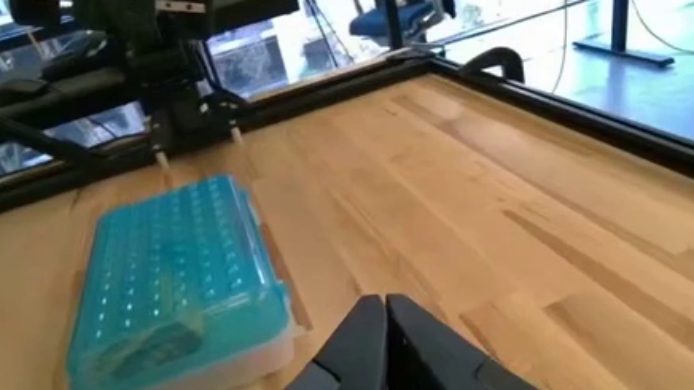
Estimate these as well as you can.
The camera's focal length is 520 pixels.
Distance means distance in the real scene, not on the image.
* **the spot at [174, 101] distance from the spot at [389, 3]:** 232.8 centimeters
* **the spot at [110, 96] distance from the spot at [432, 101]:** 68.9 centimeters
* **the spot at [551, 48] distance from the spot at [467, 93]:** 332.2 centimeters
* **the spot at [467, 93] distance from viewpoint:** 69.8 centimeters
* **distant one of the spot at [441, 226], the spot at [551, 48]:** the spot at [551, 48]
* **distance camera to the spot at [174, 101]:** 71.4 centimeters
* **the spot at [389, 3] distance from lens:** 281.6 centimeters
